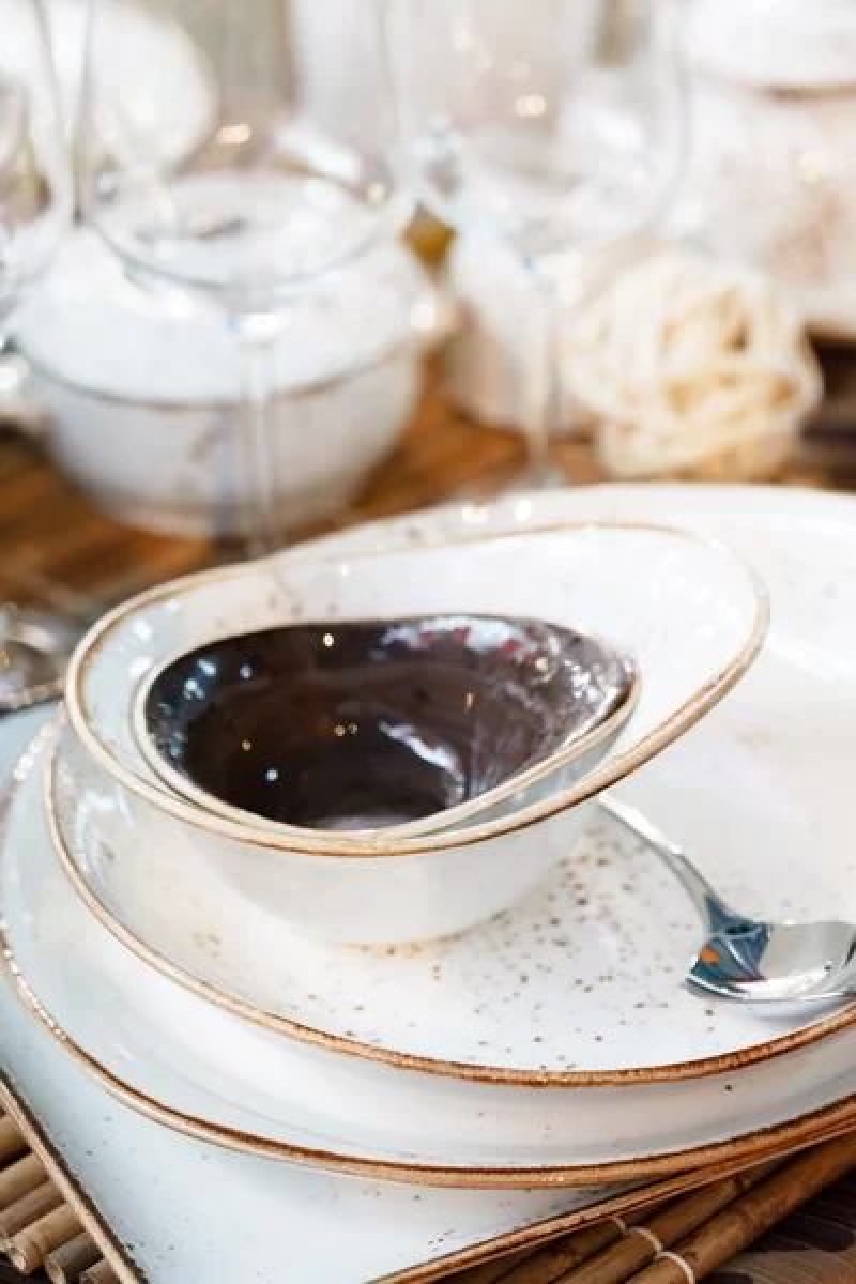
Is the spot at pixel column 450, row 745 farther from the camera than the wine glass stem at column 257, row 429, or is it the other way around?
The wine glass stem at column 257, row 429.
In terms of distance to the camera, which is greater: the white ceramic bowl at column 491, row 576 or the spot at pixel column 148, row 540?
The spot at pixel column 148, row 540.
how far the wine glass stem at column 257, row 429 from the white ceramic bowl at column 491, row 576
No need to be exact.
0.24 metres.
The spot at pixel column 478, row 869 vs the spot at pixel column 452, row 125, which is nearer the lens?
The spot at pixel column 478, row 869.
